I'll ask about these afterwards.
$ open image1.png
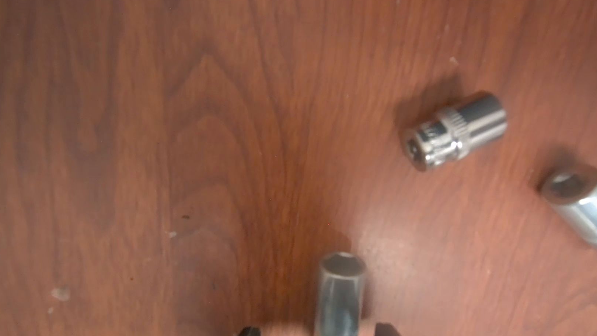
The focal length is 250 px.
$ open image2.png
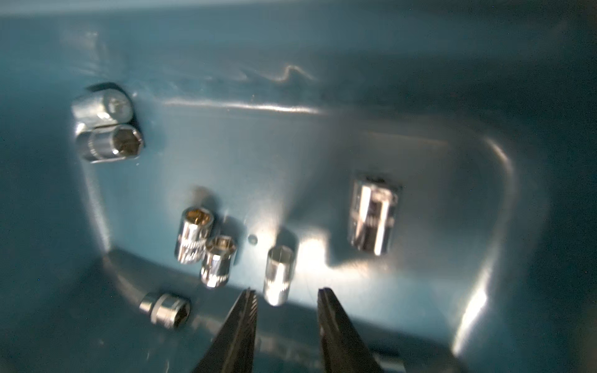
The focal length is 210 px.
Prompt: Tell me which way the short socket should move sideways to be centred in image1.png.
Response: Left.

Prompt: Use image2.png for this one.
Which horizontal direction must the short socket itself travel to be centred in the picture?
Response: Right.

